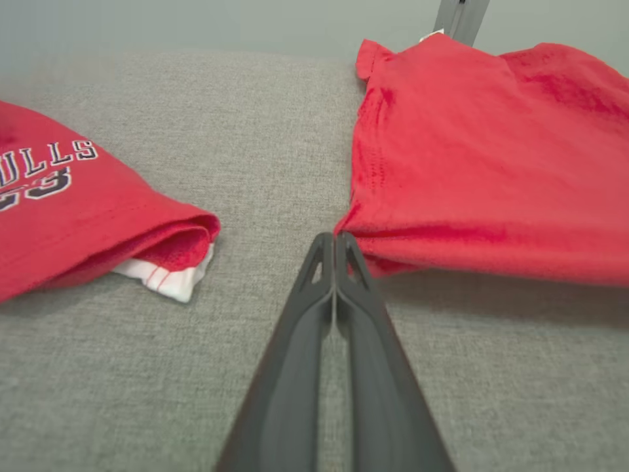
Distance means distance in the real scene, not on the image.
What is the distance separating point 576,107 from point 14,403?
1.146 ft

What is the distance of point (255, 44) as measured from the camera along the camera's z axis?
57.4 centimetres

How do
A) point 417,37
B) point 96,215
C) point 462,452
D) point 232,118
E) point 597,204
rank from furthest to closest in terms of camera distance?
point 417,37 → point 232,118 → point 597,204 → point 96,215 → point 462,452

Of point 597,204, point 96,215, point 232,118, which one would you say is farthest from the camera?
point 232,118

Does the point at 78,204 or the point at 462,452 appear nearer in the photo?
the point at 462,452

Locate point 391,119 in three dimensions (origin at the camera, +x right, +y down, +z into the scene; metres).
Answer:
(0.049, -0.074, 0.197)

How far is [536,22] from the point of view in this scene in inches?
20.17

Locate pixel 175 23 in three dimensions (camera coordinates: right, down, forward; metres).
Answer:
(-0.248, -0.381, 0.555)

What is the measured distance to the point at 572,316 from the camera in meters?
0.13

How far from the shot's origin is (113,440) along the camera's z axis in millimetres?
99

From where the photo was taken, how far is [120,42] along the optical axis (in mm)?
580

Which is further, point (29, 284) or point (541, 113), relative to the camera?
point (541, 113)

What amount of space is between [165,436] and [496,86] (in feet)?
0.93

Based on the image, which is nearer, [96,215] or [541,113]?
[96,215]

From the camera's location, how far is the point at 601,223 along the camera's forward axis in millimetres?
132

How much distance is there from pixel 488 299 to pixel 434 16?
58.5 cm

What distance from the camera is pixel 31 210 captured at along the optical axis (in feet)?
0.41

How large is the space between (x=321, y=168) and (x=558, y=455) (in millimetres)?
154

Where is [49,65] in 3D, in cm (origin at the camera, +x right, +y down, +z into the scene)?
(-22.9, -14.7, 26.6)

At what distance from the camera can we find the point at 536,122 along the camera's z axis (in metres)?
0.20

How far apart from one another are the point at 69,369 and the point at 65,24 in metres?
0.73

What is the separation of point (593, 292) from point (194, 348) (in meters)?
0.17

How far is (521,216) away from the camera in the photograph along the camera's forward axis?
0.13 m
